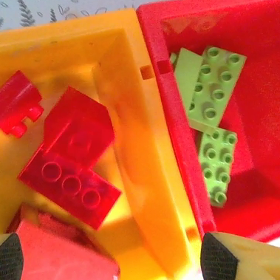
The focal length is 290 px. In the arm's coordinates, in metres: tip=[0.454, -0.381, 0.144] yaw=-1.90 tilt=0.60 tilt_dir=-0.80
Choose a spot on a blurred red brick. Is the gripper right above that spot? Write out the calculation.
Blurred red brick: pixel (63, 270)
Going straight down, the gripper lands at: (65, 205)
Gap right in the picture ~ -0.008 m
Gap up in the picture ~ -0.026 m
Picture right, in the arm's axes = (cos(yaw), sin(yaw)) = (cos(-1.90), sin(-1.90)) = (-0.323, -0.946)
Picture up, in the arm's axes = (-sin(yaw), cos(yaw)) = (0.946, -0.323)
Move = gap right * picture right + gap up * picture up = -0.008 * (-0.323, -0.946) + (-0.026) * (0.946, -0.323) = (-0.022, 0.016) m
Target = tip + move = (0.454, -0.381) + (-0.022, 0.016) = (0.432, -0.365) m
Length of the move = sqrt((-0.022)**2 + 0.016**2) = 0.027 m
Lined up (within 0.02 m)? 0.027 >= 0.02, so no
